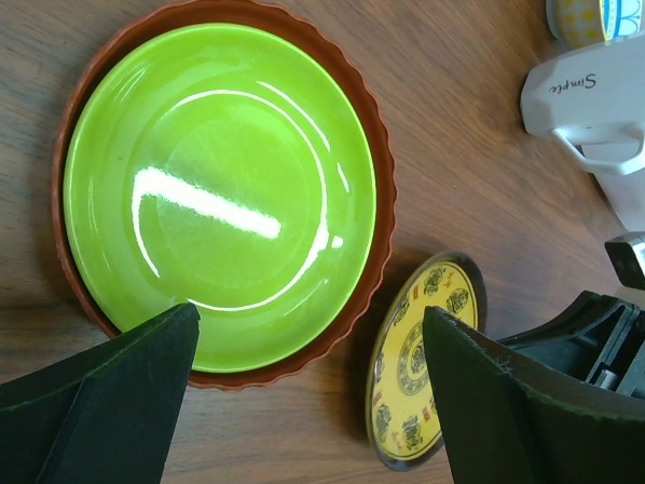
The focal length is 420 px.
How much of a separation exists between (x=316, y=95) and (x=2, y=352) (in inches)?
6.59

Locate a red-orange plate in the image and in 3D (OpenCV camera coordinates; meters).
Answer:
(382, 176), at (0.034, -0.037, 0.240)

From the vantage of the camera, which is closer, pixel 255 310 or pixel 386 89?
pixel 255 310

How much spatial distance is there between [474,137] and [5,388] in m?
0.33

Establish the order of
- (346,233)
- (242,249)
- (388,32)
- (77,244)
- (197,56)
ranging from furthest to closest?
(388,32) → (346,233) → (242,249) → (197,56) → (77,244)

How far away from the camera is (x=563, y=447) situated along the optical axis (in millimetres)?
60

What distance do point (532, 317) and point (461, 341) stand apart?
1.221 ft

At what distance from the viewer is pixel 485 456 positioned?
89 millimetres

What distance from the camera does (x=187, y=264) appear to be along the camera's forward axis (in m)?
0.18

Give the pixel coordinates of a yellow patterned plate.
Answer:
(417, 365)

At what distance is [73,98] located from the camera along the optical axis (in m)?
0.14

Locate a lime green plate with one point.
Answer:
(218, 192)

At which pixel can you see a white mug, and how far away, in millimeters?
(606, 101), 307 millimeters

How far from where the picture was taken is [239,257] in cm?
19.9

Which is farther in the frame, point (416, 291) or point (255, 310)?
point (416, 291)

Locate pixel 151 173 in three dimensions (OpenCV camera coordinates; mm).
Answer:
(-68, -27, 168)

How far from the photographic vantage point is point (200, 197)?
18.4 cm

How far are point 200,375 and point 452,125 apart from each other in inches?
9.58

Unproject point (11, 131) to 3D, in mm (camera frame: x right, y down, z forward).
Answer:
(-108, -38, 147)

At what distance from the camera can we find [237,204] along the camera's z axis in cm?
19.7

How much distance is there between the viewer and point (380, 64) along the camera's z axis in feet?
0.84
